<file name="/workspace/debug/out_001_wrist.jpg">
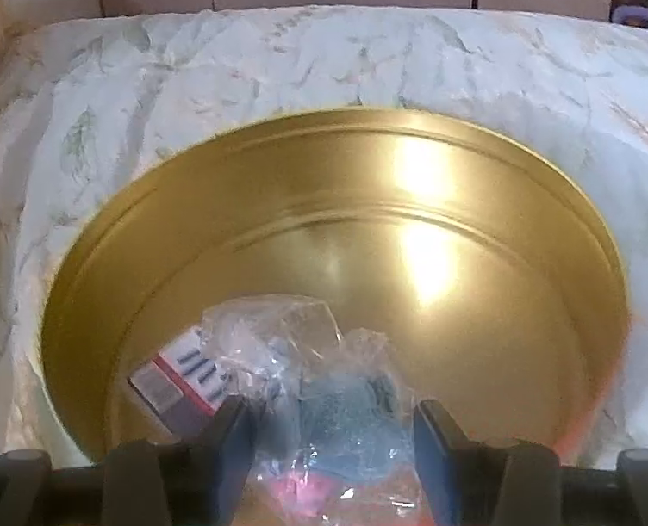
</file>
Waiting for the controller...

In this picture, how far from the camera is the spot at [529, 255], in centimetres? approx. 35.2 cm
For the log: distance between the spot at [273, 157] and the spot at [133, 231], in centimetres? approx. 9.5 cm
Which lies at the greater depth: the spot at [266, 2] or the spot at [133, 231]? the spot at [266, 2]
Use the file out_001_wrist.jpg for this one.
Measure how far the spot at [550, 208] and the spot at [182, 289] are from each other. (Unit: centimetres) approx. 21.9 cm
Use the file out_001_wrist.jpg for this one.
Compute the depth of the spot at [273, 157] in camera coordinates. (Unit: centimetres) approx. 38.5 cm
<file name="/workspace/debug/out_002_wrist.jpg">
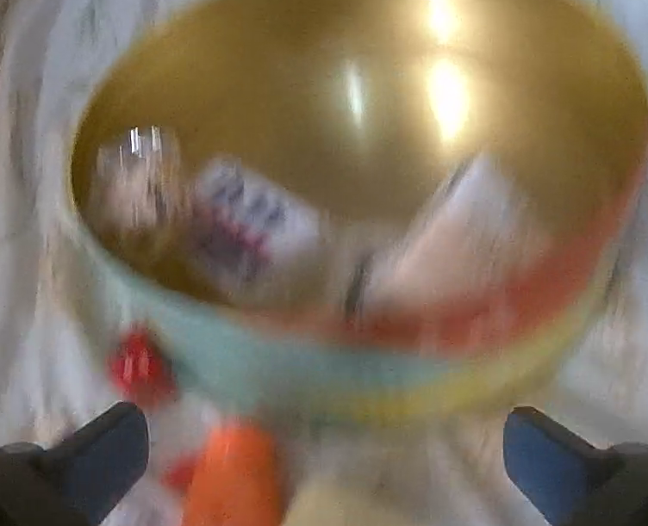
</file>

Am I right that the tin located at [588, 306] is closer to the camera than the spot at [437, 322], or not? no
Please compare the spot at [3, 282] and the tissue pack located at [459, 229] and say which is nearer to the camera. the tissue pack located at [459, 229]
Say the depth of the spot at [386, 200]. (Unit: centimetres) approx. 34.7 cm
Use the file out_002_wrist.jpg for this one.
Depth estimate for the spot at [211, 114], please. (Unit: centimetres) approx. 38.8 cm
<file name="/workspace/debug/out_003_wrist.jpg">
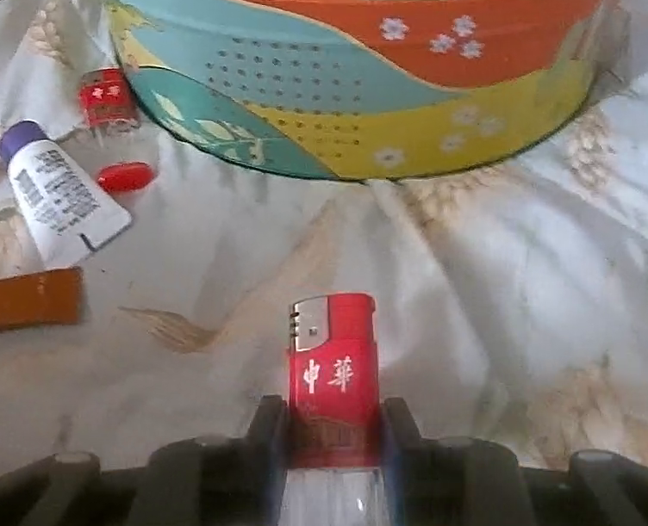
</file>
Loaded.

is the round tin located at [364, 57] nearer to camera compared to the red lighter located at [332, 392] no
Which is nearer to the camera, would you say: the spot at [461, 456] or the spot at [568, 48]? the spot at [461, 456]
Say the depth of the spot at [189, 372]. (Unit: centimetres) approx. 20.4 cm
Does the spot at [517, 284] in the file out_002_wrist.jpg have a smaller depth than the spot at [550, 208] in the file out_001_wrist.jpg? yes
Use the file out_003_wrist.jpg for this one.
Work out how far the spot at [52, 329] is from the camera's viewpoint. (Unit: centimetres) approx. 21.6 cm
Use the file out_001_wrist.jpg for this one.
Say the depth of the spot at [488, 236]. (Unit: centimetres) approx. 37.3 cm
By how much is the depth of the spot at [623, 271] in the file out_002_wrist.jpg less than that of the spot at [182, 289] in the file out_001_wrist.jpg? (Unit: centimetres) 10.0 cm
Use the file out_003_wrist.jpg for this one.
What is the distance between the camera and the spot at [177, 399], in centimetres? approx. 19.9 cm
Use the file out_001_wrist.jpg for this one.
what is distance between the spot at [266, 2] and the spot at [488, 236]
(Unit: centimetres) approx. 169.1 cm
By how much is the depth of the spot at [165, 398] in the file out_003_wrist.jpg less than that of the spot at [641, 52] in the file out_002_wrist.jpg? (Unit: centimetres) 16.4 cm
